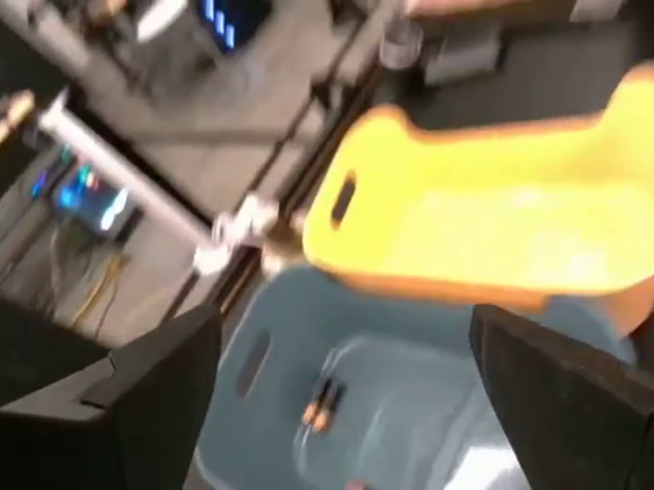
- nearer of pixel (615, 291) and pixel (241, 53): pixel (615, 291)
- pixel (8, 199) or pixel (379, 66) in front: pixel (379, 66)
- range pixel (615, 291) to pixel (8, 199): 10.7 ft
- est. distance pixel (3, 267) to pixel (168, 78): 6.6 ft
